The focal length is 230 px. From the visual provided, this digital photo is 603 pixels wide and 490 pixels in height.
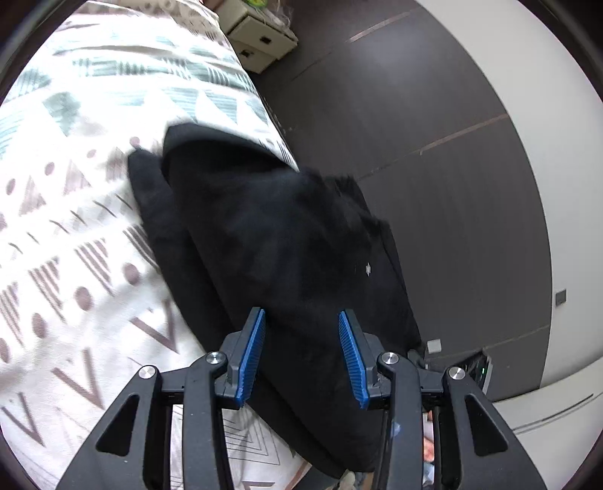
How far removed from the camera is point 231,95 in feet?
0.987

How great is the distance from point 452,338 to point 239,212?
130.1 centimetres

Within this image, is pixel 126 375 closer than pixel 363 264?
Yes

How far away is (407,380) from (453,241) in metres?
1.050

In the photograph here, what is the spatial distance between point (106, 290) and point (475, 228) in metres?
1.148

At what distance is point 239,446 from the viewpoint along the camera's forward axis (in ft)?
0.491

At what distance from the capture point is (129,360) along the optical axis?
0.118 m

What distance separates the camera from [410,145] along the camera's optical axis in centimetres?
85.2

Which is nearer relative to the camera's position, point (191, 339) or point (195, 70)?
point (191, 339)

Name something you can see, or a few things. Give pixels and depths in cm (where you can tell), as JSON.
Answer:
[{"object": "dark grey floor", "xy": [433, 132], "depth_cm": 77.5}, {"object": "patterned white cover", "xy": [75, 226]}]

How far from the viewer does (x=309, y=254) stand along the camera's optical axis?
0.519ft

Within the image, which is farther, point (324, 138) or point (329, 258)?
point (324, 138)

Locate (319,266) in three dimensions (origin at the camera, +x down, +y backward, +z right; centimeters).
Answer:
(0.8, -16.5, 1.4)

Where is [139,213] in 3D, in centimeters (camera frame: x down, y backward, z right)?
(-3.4, -15.5, -13.1)

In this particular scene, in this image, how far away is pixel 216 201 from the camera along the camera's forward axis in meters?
0.132

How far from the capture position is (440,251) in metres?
0.924

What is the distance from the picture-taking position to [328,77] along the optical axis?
91.6 cm

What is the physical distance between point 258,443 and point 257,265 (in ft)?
0.574
